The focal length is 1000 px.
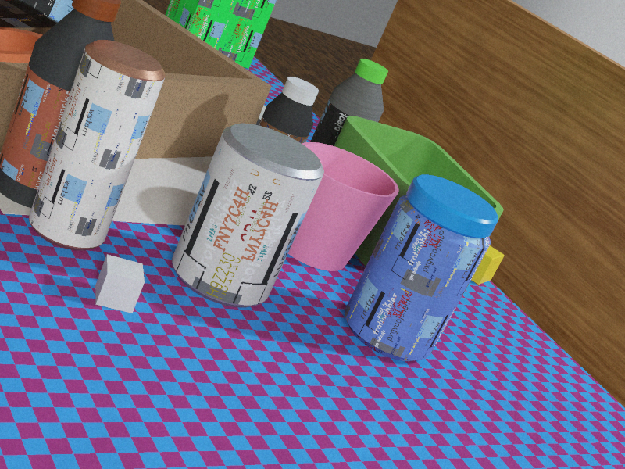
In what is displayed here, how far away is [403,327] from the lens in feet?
2.305

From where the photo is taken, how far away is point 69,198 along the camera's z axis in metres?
0.648

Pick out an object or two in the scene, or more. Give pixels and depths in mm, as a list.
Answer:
- can (95,144): 633 mm

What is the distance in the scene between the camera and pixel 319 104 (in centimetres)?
493.6

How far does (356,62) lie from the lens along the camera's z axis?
6119mm

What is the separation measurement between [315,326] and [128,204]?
17.6 cm

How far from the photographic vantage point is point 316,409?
0.618 m

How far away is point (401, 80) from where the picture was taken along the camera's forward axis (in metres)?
1.466

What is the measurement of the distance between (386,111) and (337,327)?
0.803 meters

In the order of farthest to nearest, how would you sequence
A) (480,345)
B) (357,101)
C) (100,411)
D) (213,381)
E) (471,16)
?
(471,16)
(357,101)
(480,345)
(213,381)
(100,411)

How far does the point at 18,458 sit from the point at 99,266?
8.24 inches

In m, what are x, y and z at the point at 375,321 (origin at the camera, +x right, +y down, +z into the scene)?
(0.045, 0.062, 0.707)

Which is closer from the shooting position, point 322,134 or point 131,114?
point 131,114

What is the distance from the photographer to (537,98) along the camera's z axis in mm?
1252

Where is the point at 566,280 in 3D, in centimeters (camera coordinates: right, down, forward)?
(30.1, 5.4, 118.3)

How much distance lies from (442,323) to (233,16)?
2.029ft

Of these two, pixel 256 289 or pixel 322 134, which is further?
pixel 322 134

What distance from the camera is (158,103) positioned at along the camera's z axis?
83.5cm
